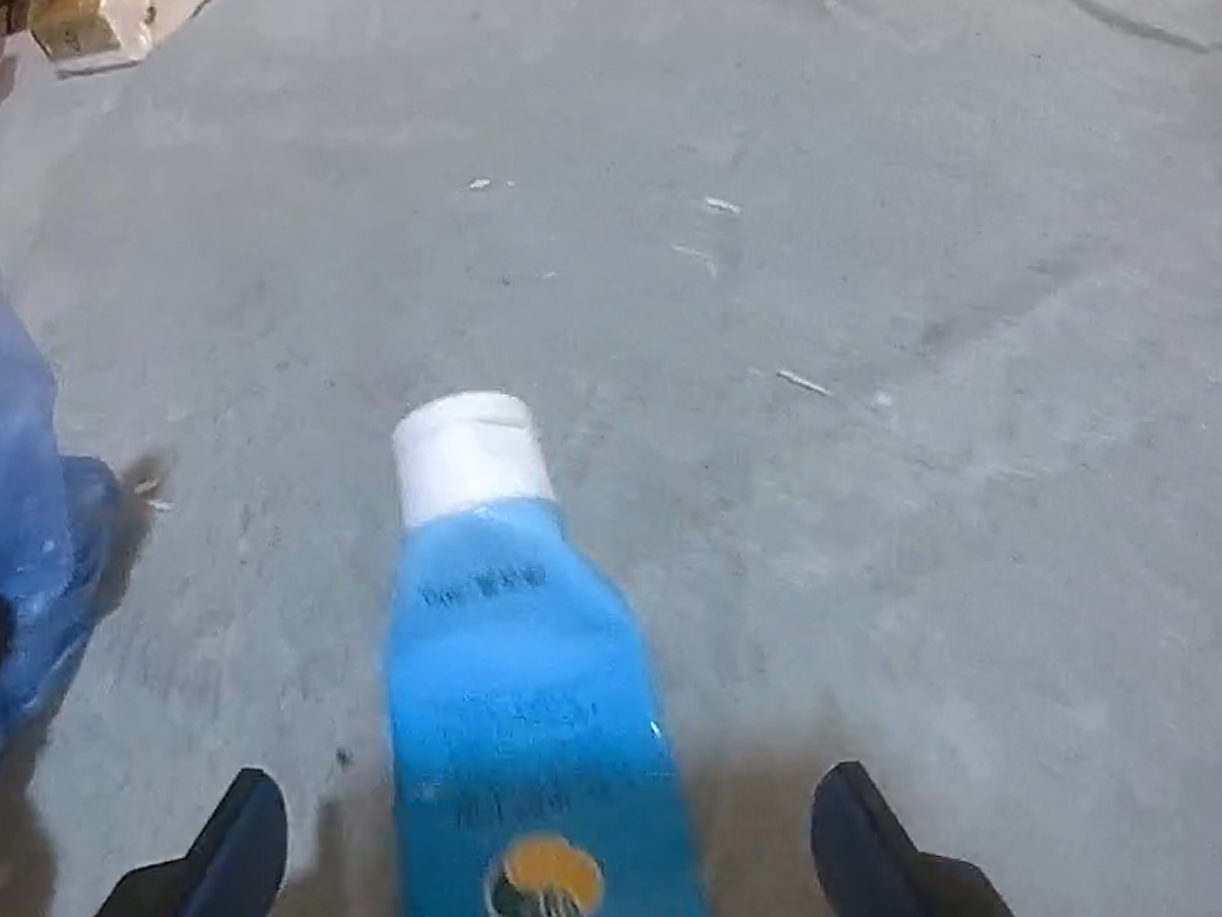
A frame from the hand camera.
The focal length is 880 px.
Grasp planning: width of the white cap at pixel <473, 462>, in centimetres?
2.6 cm or so.
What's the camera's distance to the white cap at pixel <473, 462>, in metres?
Somewhere near 0.149 m.
